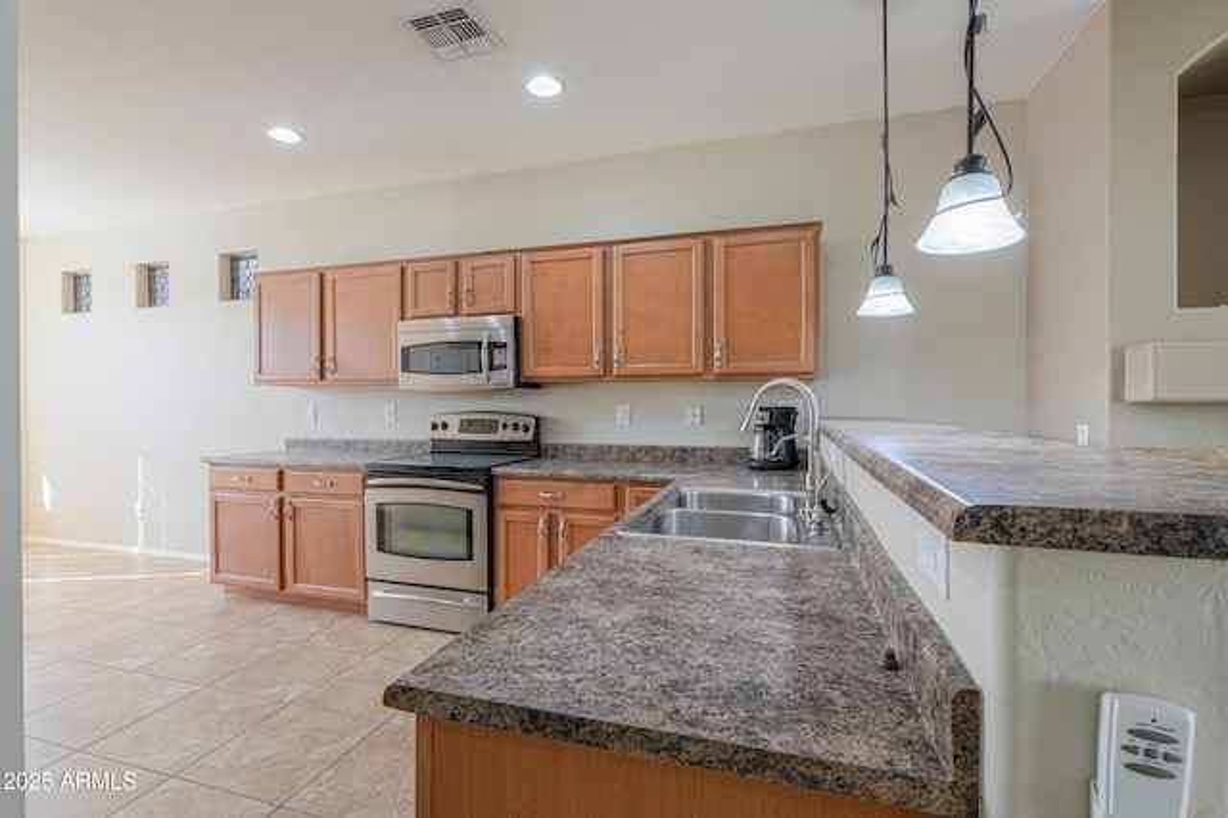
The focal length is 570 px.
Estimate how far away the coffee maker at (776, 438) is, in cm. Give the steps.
Edges: (773, 406), (773, 470)
Real size ≈ 34.4 cm
Size in the image = 470 − 406 = 64 px
Distance = focal length × real size ÷ size in the image = 570 × 34.4 ÷ 64 = 306.4 cm
